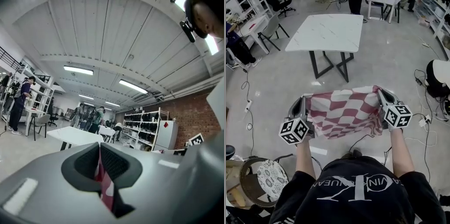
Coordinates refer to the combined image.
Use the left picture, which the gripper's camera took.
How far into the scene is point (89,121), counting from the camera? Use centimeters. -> 233.3 centimeters
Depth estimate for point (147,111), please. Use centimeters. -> 385.4 centimeters
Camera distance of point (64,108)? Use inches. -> 174.9 inches
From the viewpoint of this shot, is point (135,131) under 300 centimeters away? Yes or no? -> no
